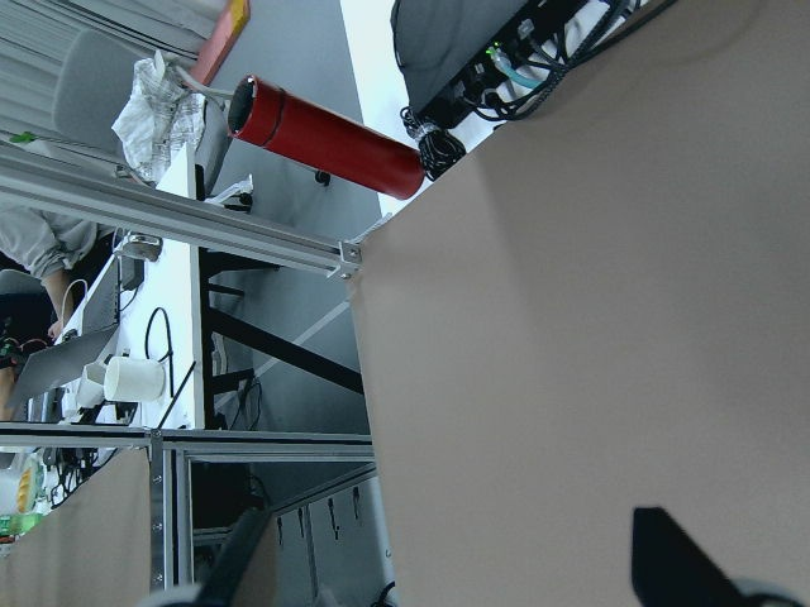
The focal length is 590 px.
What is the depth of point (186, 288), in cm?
128.7
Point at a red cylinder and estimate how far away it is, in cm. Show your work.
Location: (268, 116)
Opposite edges: (314, 168), (338, 115)
Span in pixels = sqrt((338 - 314)**2 + (168 - 115)**2) = 58 px
Physical span ~ 6.2 cm
Distance from the camera = focal length * physical span / span in pixels = 590 * 6.2 / 58 = 63.1 cm
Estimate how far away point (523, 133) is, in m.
0.54
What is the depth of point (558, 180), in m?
0.51
